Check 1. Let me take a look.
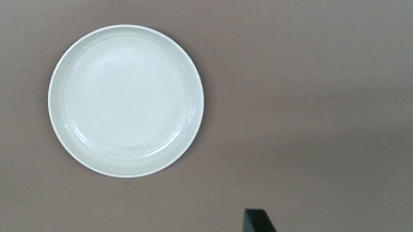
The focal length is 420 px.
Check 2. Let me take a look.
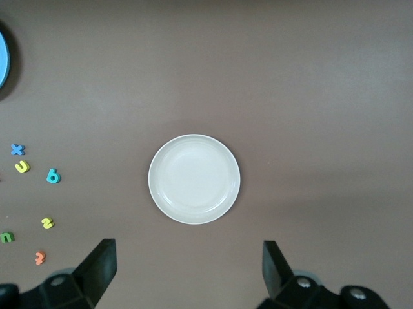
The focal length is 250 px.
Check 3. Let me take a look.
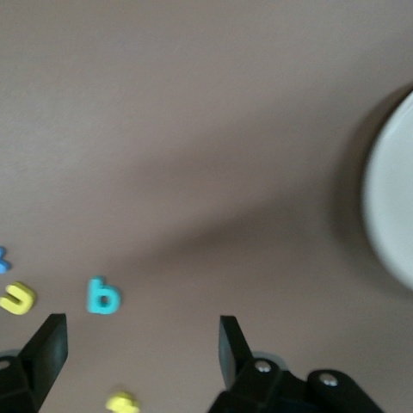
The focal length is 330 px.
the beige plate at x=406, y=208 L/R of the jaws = right
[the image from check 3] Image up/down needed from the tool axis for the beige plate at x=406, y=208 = up
